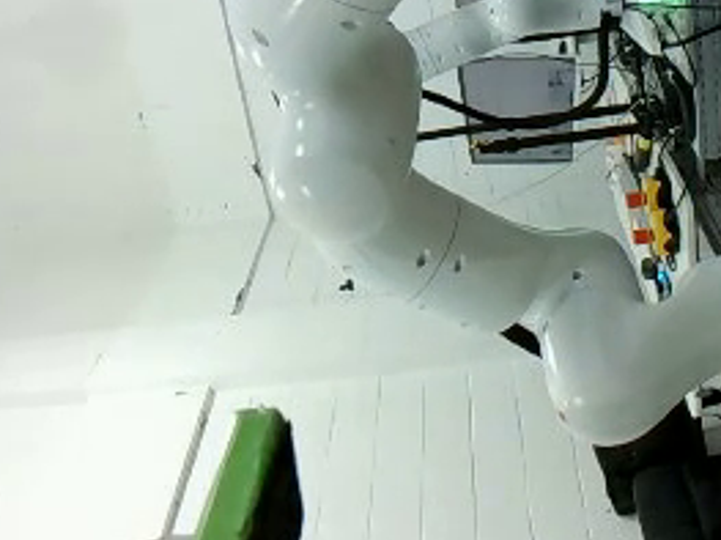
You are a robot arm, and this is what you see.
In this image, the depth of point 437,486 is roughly 3.0 meters.
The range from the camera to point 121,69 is 4.3 meters.
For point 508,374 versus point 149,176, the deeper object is point 149,176.
